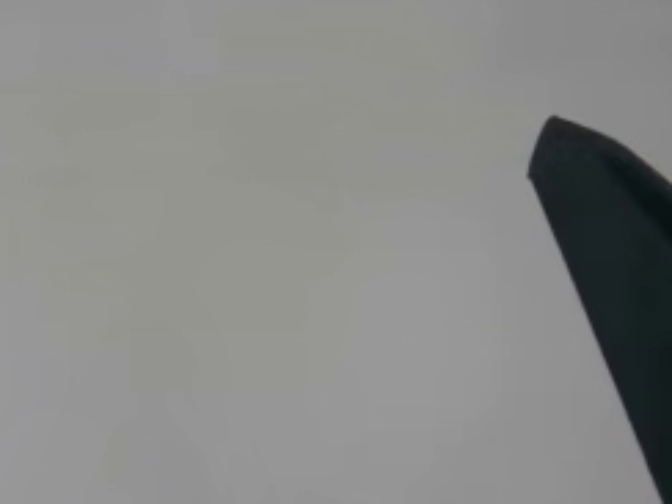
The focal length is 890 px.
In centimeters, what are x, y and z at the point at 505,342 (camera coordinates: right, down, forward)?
(4.9, 2.7, 29.4)

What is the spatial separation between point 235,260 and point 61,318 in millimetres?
61

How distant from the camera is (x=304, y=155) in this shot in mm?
336

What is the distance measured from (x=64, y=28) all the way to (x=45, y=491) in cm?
21.4

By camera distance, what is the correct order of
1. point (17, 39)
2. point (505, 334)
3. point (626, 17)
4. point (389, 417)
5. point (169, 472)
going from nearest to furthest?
1. point (169, 472)
2. point (389, 417)
3. point (505, 334)
4. point (17, 39)
5. point (626, 17)

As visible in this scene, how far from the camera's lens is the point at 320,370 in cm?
27.3

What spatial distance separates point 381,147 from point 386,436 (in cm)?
12.2

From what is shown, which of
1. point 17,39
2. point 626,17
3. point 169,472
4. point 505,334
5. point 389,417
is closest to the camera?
point 169,472

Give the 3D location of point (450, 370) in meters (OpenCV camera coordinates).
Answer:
(0.031, 0.034, 0.282)

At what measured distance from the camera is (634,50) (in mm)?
414

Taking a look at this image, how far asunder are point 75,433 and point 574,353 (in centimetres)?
15.1

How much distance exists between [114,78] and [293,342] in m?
0.142

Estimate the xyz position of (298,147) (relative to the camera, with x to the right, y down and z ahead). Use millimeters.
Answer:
(-15, -39, 338)

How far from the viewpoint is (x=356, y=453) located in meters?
0.258

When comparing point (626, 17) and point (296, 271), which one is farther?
point (626, 17)

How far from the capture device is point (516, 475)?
0.863 ft

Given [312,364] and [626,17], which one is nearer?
[312,364]

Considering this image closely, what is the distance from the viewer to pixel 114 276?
28.1 cm

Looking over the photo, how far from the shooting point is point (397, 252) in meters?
0.311

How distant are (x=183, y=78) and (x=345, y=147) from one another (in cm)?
7.3

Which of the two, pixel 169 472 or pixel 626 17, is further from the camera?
pixel 626 17

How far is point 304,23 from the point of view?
0.395 meters

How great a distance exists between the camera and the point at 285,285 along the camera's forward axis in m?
0.293
